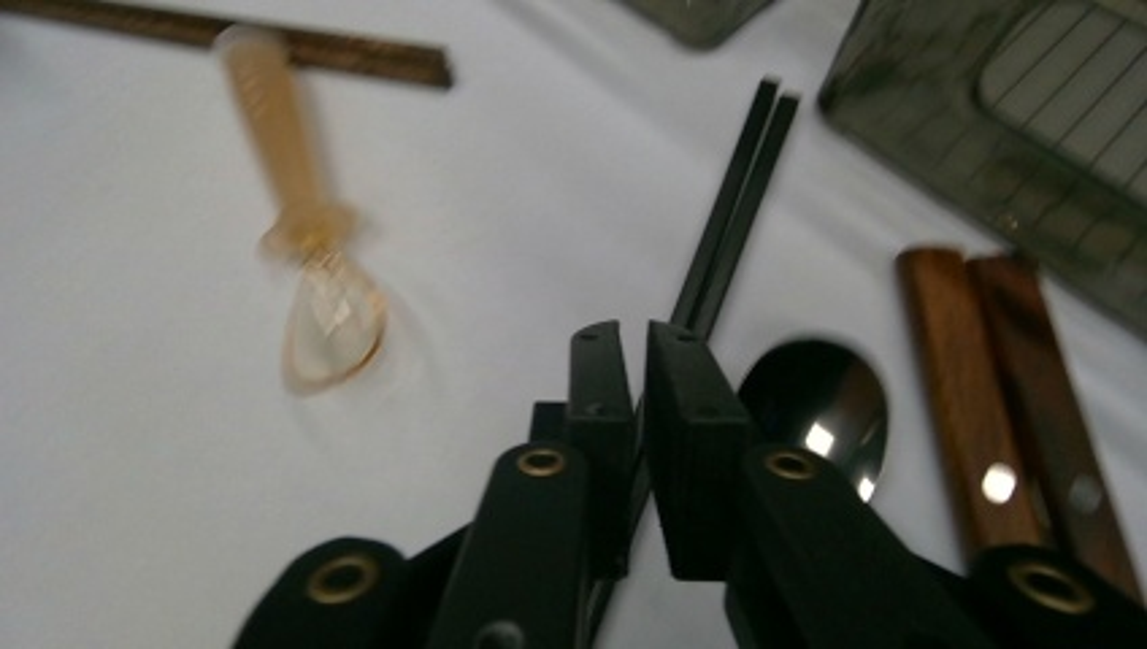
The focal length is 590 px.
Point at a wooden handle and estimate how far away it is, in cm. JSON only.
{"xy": [988, 488], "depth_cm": 12.7}
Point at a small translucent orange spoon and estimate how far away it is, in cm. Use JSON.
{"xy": [336, 325], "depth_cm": 15.6}
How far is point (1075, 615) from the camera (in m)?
0.051
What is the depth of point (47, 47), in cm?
20.6
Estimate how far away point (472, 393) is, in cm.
14.9
